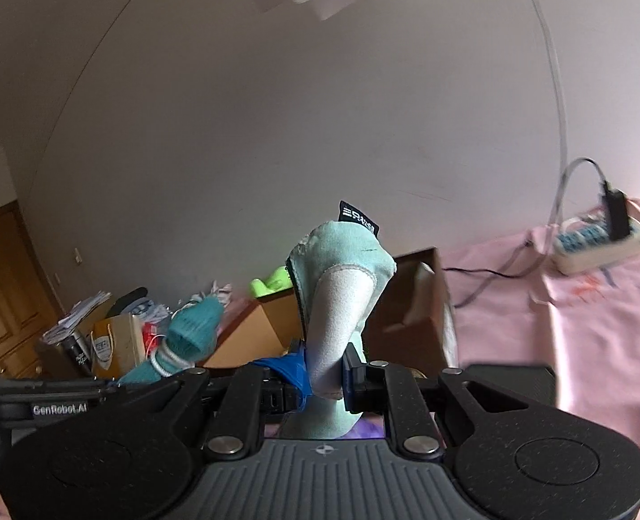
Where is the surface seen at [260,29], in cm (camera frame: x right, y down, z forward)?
(-14.1, -54.1, 64.1)

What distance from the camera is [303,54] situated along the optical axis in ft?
2.084

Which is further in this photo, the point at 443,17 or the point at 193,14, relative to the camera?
the point at 193,14

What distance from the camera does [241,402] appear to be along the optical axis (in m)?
0.071

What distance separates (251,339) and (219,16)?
77.7 centimetres

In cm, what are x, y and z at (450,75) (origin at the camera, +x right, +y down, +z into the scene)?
(25.0, -35.8, 54.1)

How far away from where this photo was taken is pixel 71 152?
113.8cm

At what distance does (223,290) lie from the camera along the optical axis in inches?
39.10

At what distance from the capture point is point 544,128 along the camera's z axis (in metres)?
0.502

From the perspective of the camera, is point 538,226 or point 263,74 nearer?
point 538,226

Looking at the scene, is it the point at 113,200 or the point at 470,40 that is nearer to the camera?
the point at 470,40

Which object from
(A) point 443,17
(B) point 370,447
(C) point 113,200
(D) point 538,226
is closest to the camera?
(B) point 370,447

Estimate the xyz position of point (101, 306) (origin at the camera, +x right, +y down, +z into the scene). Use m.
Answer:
(-0.863, 0.180, 1.110)

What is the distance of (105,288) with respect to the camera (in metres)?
1.400

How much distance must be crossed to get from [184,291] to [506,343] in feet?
3.392

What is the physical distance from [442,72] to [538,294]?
0.446 meters

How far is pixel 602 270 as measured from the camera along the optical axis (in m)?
0.349

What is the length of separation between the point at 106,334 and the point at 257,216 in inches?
21.67

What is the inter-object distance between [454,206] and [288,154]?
0.389 metres

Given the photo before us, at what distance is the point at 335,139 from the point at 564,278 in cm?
52.4

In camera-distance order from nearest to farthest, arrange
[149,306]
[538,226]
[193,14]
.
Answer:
[538,226], [193,14], [149,306]

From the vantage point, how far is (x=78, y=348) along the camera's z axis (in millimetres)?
827

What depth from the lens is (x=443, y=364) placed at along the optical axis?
0.287m
